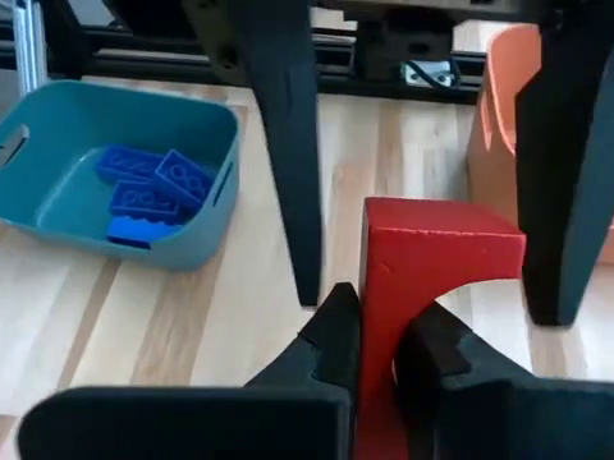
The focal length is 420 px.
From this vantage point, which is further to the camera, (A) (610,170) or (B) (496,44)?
(B) (496,44)

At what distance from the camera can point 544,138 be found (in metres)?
0.098

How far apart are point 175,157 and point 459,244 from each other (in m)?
0.334

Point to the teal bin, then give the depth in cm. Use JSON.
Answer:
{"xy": [184, 243], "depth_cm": 31.2}

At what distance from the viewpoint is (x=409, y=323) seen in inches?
3.21

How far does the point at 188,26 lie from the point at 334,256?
263 mm

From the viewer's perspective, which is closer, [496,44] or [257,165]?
[496,44]

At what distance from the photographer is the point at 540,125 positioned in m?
0.100

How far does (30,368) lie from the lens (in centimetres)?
32.6

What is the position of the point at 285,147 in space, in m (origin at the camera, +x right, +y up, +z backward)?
(-0.004, 0.017, -0.088)

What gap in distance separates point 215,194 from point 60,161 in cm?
20.0

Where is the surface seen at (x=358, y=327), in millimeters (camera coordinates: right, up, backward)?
(11, -20, -84)

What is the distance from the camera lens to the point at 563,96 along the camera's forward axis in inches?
3.58

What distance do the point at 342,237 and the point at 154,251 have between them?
0.534 ft

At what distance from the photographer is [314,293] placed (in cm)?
9.2

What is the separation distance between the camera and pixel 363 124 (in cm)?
46.2

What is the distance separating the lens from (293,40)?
8.6 centimetres

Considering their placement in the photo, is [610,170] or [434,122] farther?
[434,122]
